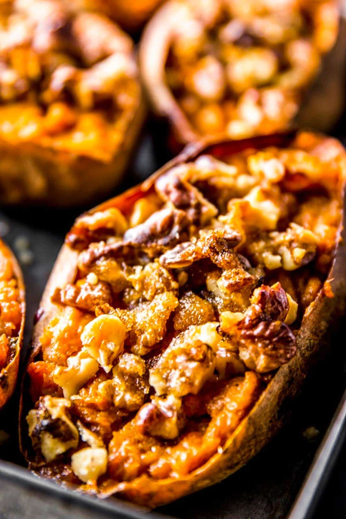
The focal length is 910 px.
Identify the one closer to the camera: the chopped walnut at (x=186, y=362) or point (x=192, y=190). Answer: the chopped walnut at (x=186, y=362)
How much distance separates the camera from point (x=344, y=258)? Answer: about 0.224 m
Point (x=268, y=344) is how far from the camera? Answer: about 0.199 m
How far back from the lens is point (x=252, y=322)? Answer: about 0.202 m
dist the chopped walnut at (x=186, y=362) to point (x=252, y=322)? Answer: about 0.017 m
